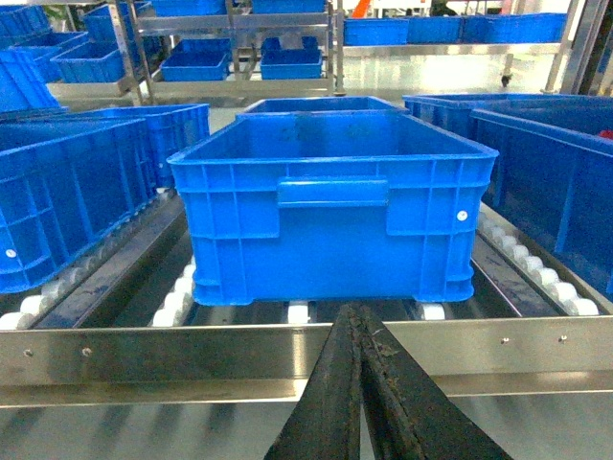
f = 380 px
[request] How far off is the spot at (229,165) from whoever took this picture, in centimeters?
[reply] 35.9
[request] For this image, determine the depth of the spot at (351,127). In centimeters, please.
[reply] 75.6
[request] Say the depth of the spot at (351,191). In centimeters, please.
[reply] 36.0
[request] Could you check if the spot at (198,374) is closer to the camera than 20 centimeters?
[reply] no
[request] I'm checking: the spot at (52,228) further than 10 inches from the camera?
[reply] yes
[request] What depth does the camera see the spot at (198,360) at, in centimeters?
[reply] 38.0
